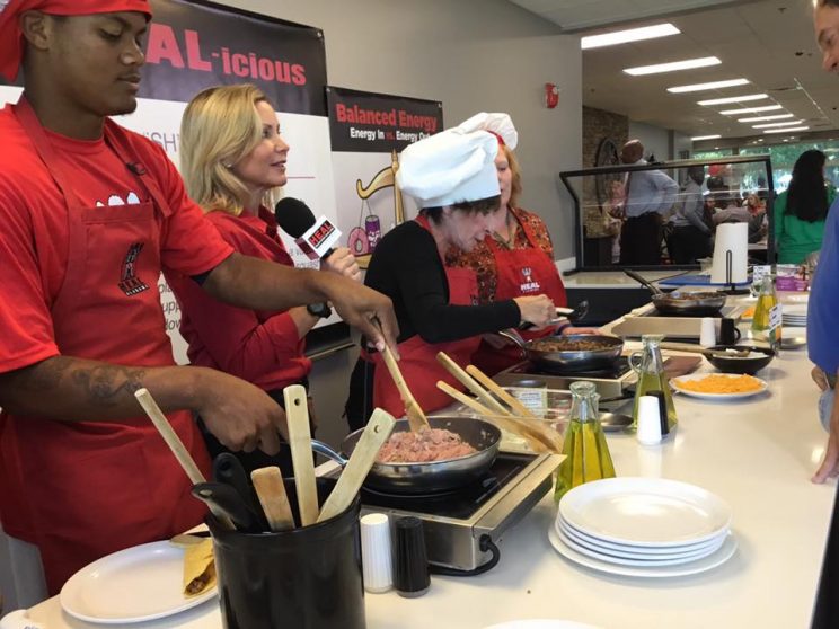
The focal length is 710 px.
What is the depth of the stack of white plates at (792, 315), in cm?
265.4
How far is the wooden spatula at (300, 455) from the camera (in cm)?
75.4
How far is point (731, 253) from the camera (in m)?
3.590
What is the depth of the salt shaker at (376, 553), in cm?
97.4
